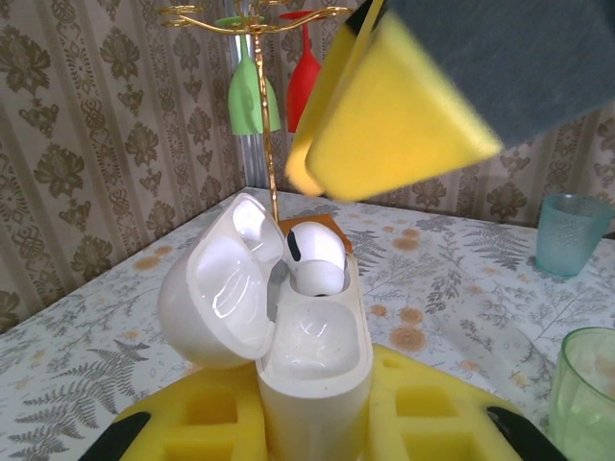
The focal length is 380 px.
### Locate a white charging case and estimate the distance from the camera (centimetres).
(312,355), 6.6 cm

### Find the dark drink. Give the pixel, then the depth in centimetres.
Not in this picture.

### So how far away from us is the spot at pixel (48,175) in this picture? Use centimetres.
48.6

